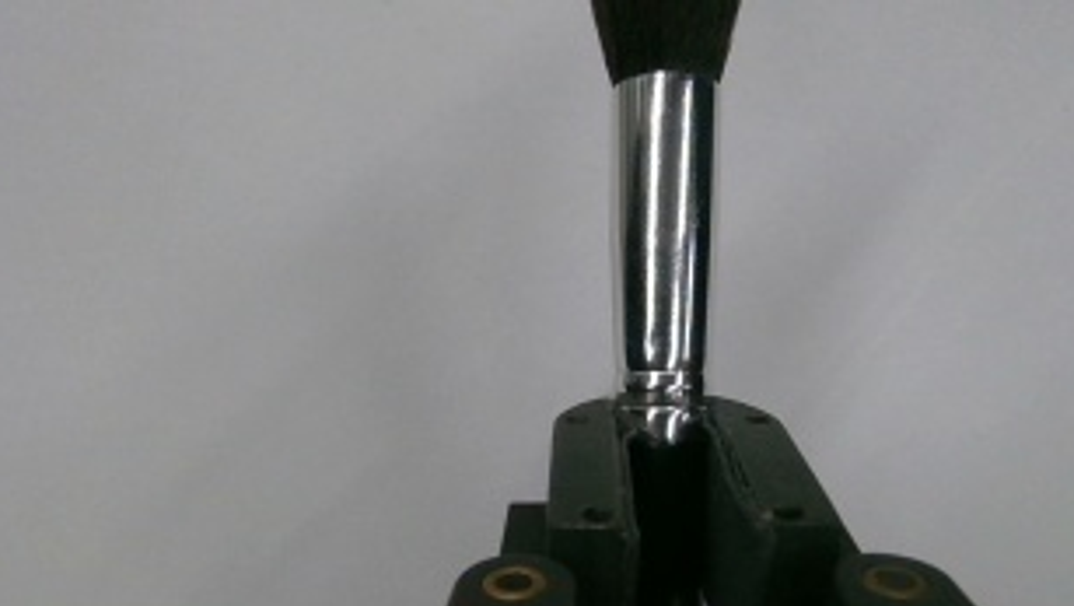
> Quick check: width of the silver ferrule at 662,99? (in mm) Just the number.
10
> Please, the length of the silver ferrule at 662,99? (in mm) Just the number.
35
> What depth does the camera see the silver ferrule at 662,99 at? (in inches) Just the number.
3.1
